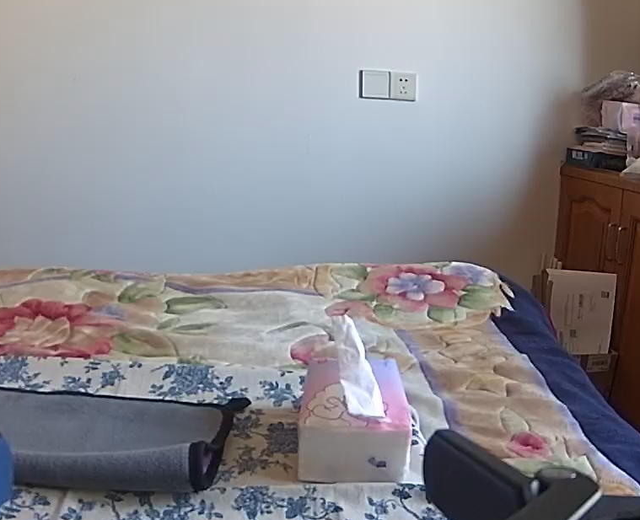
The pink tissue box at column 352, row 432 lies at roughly 47.1 cm from the camera.
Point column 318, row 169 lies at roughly 183.0 cm from the camera.
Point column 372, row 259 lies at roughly 190.0 cm from the camera.
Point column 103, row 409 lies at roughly 56.3 cm from the camera.
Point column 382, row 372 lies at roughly 54.9 cm from the camera.
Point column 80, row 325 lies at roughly 87.6 cm from the camera.
